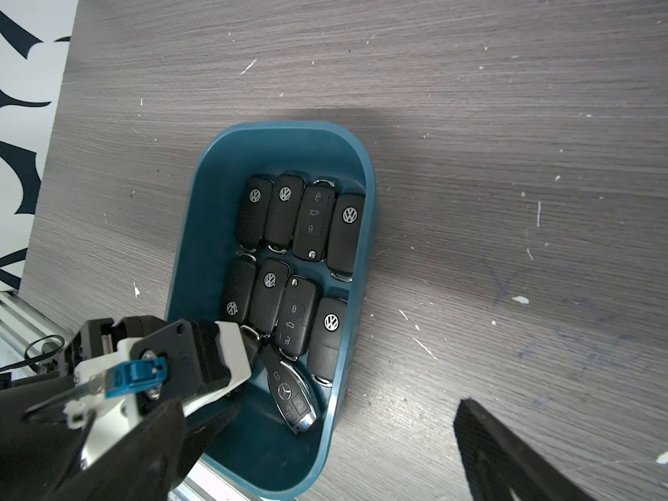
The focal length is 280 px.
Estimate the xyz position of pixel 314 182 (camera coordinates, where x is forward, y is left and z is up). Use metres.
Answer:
(0.257, 0.018, 0.058)

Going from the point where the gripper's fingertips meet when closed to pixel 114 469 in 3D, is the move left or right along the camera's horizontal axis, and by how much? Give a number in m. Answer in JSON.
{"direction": "left", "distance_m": 0.050}

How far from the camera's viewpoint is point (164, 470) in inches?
3.22

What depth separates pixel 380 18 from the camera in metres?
0.26

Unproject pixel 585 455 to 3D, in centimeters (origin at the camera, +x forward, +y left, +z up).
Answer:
(17.6, -15.6, -11.9)

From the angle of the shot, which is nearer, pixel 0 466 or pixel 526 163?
pixel 0 466

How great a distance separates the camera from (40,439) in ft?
0.44

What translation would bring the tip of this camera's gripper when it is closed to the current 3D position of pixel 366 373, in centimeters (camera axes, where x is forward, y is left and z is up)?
(14.1, -2.8, -4.5)

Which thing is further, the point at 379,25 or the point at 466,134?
the point at 379,25

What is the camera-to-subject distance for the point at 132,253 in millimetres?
379

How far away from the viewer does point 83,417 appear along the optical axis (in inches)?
5.77

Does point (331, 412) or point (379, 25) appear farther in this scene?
point (379, 25)

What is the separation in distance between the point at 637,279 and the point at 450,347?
11.7 cm

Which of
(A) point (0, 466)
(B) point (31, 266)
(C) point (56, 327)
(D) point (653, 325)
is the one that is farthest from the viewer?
(B) point (31, 266)

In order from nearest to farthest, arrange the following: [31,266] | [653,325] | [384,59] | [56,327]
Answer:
[653,325] → [384,59] → [56,327] → [31,266]

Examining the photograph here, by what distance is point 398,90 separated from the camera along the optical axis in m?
0.24

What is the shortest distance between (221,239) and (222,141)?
8.5cm

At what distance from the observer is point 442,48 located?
0.764 ft

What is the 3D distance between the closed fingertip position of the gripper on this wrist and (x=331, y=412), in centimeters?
8.7

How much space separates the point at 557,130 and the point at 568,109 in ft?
0.05

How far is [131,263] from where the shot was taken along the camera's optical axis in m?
0.38

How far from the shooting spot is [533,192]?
0.20m

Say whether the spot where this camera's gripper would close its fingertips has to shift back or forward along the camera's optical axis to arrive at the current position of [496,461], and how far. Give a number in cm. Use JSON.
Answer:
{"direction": "back", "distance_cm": 2.2}

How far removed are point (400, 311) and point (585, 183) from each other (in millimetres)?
148

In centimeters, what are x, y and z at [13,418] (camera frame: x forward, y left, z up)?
(13.3, 15.6, -7.6)

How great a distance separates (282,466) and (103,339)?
145 millimetres

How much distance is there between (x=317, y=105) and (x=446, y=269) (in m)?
0.19
